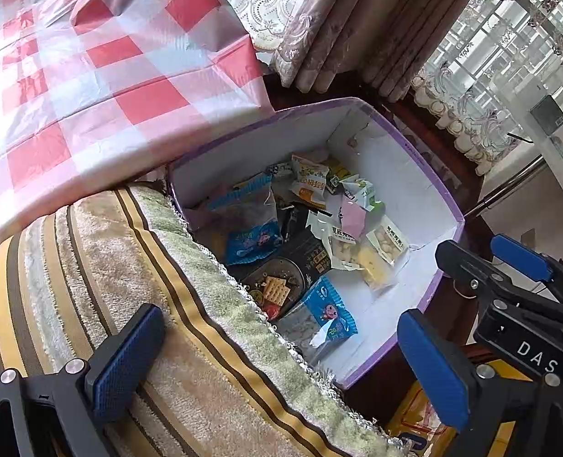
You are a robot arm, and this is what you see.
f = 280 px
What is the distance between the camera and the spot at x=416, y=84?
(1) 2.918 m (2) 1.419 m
2
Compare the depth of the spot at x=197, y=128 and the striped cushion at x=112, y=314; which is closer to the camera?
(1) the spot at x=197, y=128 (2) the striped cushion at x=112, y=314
2
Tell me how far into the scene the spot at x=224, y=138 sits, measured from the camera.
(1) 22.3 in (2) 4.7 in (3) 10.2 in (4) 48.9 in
3
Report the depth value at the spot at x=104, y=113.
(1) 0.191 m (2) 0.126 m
1
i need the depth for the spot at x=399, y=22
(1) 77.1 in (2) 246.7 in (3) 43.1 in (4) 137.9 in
3
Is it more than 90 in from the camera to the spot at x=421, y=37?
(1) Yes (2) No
2
